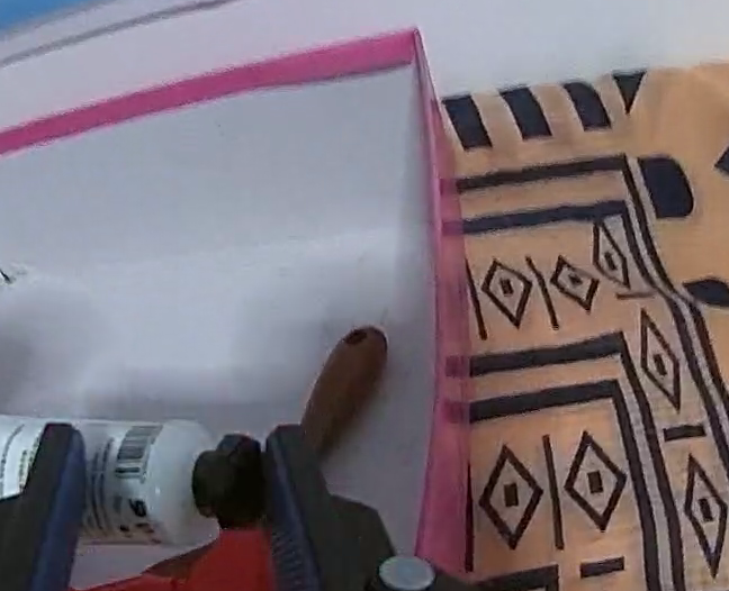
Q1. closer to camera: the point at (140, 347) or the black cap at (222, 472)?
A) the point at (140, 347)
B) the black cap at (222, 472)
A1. B

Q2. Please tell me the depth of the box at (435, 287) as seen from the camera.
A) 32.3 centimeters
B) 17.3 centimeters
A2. B

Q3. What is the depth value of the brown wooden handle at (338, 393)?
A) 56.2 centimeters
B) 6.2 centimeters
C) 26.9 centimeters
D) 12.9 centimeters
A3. C

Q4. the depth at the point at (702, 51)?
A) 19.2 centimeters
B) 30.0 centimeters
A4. B

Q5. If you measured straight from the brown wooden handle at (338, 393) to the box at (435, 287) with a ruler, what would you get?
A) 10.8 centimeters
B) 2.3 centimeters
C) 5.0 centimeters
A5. A

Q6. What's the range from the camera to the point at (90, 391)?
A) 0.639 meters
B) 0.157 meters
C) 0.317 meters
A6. C

